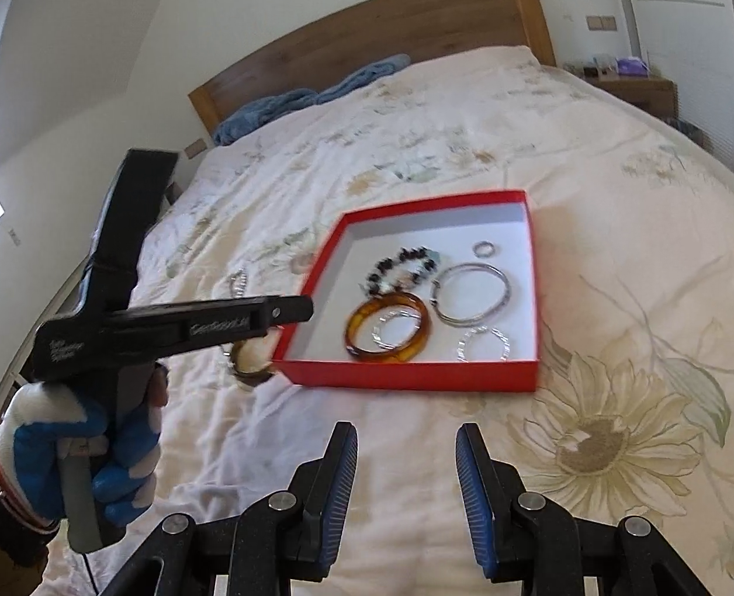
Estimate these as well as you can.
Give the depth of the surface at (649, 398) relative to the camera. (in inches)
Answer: Close to 6.5 in.
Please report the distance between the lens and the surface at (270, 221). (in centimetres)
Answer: Roughly 63.4 cm from the viewpoint.
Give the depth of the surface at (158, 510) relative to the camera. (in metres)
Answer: Its depth is about 0.255 m.
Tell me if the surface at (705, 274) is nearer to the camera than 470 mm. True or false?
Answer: True.
